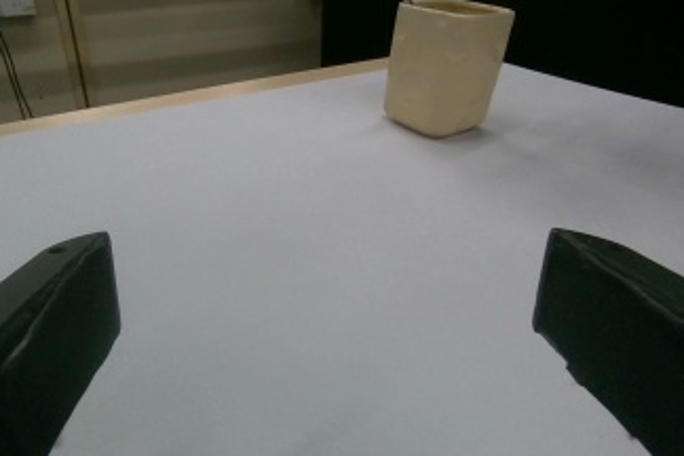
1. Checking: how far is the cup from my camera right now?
around 384 millimetres
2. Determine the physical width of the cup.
around 98 millimetres
